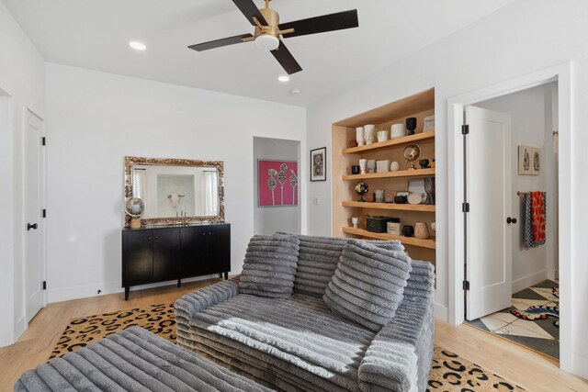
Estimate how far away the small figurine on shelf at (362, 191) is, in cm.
431.6
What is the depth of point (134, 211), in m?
3.54
